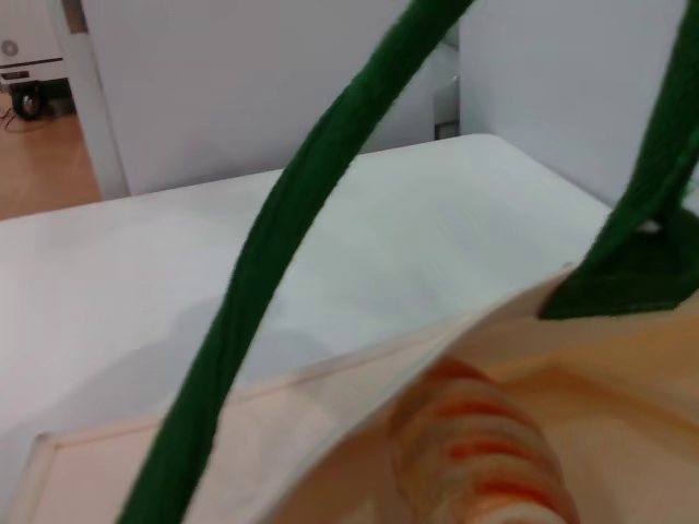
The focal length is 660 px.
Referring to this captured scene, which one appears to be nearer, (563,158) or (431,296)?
(431,296)

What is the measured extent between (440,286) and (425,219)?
11.2 cm

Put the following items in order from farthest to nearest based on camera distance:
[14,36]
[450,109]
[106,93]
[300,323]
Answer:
[14,36] → [450,109] → [106,93] → [300,323]

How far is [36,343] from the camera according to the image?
464 millimetres

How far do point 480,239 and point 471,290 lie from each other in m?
0.08

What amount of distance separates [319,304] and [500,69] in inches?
15.48

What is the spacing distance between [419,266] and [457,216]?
3.68 inches

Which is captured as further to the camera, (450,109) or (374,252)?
(450,109)

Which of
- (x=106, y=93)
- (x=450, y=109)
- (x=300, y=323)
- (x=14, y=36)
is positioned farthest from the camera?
(x=14, y=36)

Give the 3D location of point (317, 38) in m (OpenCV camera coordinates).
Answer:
(-0.041, -0.232, 0.685)

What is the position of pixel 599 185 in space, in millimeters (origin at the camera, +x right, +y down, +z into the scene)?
(233, -76, 641)

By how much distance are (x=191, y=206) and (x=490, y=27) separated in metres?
0.38

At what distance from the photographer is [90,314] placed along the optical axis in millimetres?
491

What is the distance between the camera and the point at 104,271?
0.55 meters

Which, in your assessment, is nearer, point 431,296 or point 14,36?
point 431,296

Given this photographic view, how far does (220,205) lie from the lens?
0.64 metres

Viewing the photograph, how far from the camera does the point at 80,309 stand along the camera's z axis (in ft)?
1.63

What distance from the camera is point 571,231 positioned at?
0.56 meters

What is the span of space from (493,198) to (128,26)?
371 mm

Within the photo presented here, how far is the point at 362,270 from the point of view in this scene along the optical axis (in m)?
0.52

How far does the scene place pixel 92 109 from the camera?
0.64 metres

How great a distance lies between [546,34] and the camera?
2.134 feet

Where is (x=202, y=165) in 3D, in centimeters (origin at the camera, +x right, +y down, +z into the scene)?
(-16.2, -10.3, 69.8)
